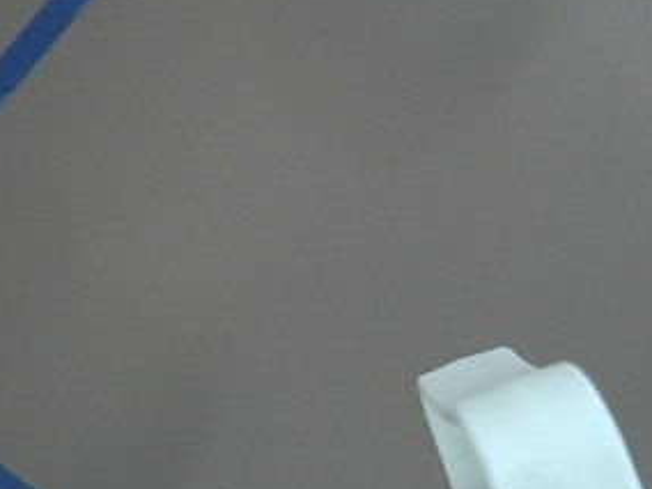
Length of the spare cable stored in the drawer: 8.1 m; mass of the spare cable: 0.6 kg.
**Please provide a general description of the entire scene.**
The photo shows a plain grey surface with strips of blue along the left side, one in the upper corner and one in the lower corner. A smooth, pale white object with a curved shape extends into view from the bottom right. The rest of the surface appears empty.

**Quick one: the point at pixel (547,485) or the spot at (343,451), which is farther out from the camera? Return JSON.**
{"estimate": "spot at (343,451)"}

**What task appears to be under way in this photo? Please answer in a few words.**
Unclear; no definite task is visible.

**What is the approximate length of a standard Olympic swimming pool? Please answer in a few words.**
50 metres

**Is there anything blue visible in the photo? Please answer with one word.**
Yes

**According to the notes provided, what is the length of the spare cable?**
8.1 m

